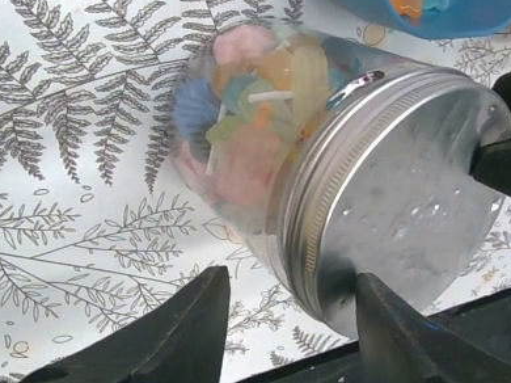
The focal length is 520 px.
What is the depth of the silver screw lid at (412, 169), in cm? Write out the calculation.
Real size ~ 7.6 cm
Opposite edges: (311, 315), (472, 83)
Apparent size = sqrt((472 - 311)**2 + (315 - 83)**2) = 282 px
Depth = focal length * real size / apparent size = 520 * 7.6 / 282 = 14.0 cm
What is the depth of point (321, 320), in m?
0.15
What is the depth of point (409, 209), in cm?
14.7
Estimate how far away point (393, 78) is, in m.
0.14
